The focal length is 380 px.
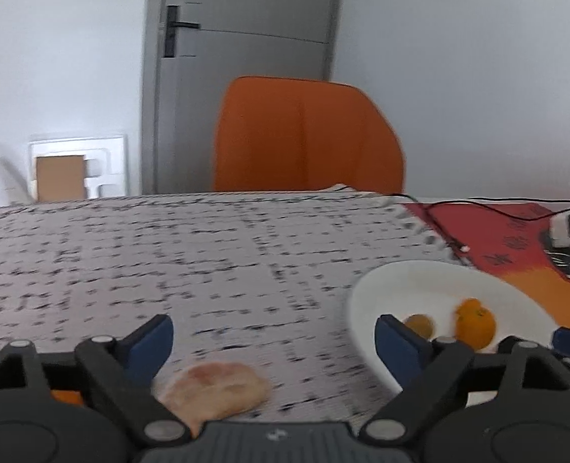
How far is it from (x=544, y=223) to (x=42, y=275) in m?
0.83

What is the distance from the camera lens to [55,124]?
1392 mm

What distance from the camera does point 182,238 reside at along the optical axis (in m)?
0.41

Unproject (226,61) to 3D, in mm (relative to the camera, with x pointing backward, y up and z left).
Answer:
(-1543, 753, 256)

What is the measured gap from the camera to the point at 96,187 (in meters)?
1.55

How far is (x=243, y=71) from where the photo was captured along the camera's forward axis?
1.59m

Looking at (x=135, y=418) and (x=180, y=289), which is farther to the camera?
(x=180, y=289)

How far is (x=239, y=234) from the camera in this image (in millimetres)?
431

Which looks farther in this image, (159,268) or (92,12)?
(92,12)

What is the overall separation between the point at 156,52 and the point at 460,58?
46.70 inches

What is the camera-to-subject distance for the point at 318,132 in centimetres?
85.4

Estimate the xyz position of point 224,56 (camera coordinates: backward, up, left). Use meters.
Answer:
(-1.531, 0.771, 0.264)

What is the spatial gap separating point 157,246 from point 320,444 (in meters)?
0.36

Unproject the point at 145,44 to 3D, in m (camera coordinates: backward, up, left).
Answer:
(-1.379, 0.789, 0.584)

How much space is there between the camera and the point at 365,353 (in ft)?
0.76

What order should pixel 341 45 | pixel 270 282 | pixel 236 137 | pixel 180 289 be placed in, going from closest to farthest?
pixel 180 289
pixel 270 282
pixel 236 137
pixel 341 45

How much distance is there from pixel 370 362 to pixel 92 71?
1.62 m

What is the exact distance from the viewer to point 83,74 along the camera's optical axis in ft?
4.42

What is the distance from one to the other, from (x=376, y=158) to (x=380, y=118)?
0.10 m

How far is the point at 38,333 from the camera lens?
0.24 m

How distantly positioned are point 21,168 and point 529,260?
1846 mm

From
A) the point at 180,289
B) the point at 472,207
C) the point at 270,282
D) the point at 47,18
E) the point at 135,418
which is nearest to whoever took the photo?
the point at 135,418
